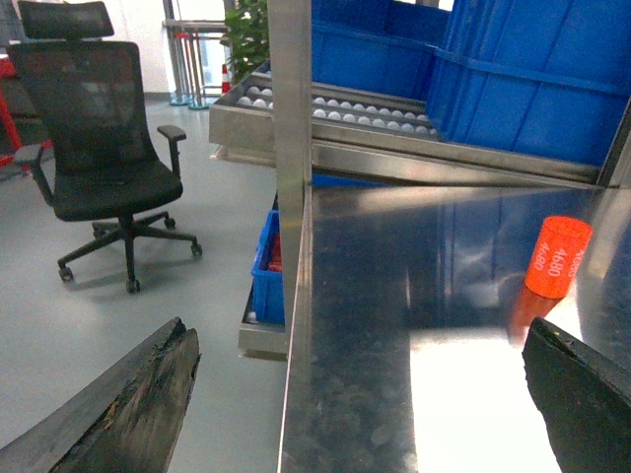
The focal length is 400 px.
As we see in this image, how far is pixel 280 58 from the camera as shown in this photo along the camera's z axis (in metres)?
0.621

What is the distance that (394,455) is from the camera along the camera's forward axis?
28.1 centimetres

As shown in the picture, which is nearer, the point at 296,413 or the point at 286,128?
the point at 296,413

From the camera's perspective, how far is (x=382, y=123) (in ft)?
3.200

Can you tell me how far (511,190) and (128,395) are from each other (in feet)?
2.573

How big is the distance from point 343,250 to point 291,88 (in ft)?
0.979

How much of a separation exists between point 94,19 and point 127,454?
211.2 centimetres

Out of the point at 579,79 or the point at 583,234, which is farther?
the point at 579,79

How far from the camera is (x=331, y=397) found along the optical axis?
12.73 inches

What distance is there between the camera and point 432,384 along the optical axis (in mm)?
342

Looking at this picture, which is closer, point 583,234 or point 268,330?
point 583,234

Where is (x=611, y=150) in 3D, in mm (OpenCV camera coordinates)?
(543, -178, 735)

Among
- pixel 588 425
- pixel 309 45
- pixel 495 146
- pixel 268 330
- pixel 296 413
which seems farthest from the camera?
pixel 268 330

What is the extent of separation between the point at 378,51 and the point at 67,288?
64.76 inches

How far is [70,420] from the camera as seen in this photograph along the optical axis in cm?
6.6

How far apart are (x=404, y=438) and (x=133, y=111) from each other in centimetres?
199.7

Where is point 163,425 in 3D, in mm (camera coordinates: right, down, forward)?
(-35, 39, 85)

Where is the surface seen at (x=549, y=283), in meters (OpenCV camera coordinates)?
(0.256, 0.043, 0.443)

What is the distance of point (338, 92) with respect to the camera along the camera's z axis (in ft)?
3.778

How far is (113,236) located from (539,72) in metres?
1.847

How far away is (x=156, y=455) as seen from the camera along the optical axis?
0.085 metres

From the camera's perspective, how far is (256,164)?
78.7cm

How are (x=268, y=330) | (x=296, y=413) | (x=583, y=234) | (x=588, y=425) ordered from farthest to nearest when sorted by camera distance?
(x=268, y=330)
(x=583, y=234)
(x=296, y=413)
(x=588, y=425)
